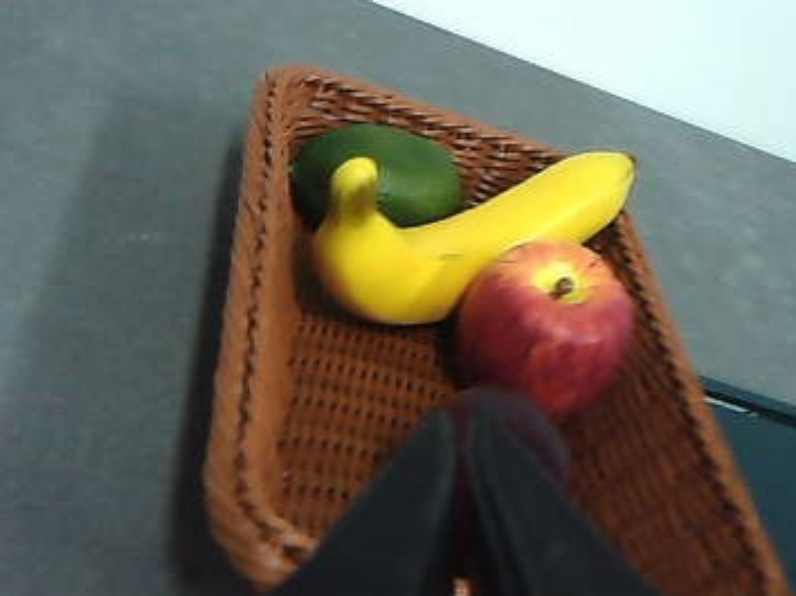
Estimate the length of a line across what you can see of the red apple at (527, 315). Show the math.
Actual size ≈ 7.0 cm
Edges: (466, 291), (629, 355)
Size in pixels = √((629 - 466)² + (355 - 291)²) = 175 px
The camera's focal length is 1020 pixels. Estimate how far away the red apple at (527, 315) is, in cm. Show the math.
Distance = focal length · actual size / size in pixels = 1020 · 7.0 / 175 = 40.8 cm
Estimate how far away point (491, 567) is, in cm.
9.6
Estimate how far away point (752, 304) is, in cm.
63.4
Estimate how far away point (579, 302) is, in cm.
40.1
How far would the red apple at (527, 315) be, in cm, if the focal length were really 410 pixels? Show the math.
Distance = focal length · actual size / size in pixels = 410 · 7.0 / 175 = 16.4 cm
